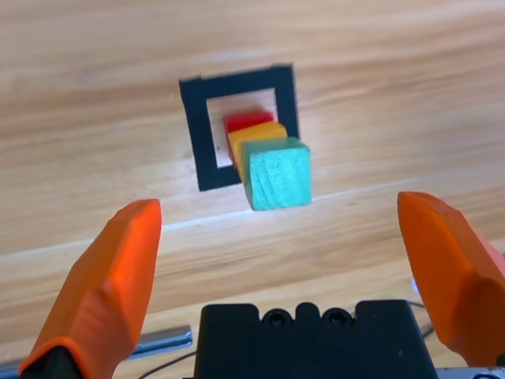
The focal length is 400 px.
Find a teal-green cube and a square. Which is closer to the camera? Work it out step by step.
Teal-green cube: pixel (278, 162), depth ≈ 25.9 cm
Square: pixel (199, 89), depth ≈ 35.5 cm
Compare the depths: 25.9 < 35.5
Closer: teal-green cube
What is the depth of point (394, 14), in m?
0.364
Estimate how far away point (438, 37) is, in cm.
37.6
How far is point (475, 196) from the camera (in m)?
0.432
